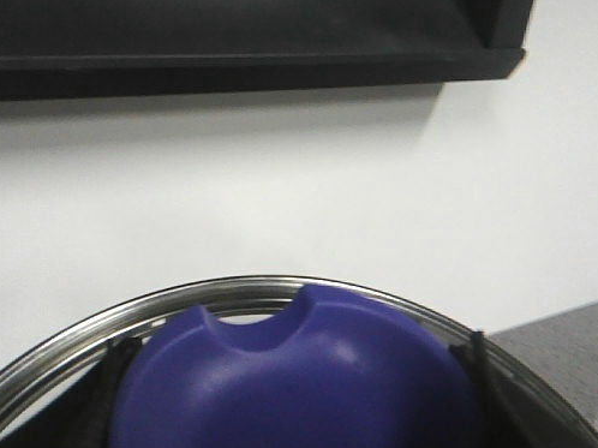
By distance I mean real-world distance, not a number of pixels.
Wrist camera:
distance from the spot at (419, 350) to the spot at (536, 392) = 0.091 meters
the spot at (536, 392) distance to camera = 0.176 meters
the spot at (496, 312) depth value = 0.668 meters
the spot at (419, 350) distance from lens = 0.104 meters
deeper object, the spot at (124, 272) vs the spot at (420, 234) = The spot at (420, 234)
